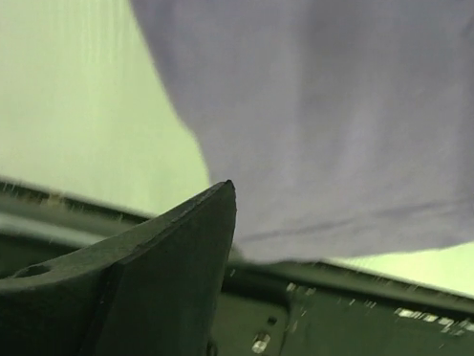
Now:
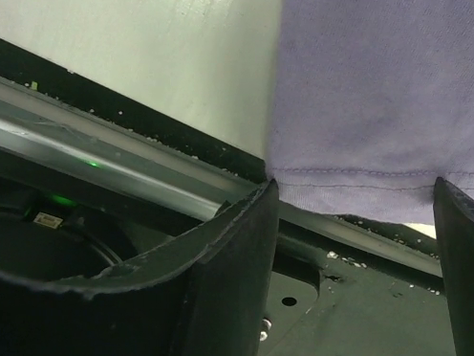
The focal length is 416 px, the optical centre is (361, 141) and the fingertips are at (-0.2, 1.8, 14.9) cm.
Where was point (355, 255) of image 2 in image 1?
[322, 289]
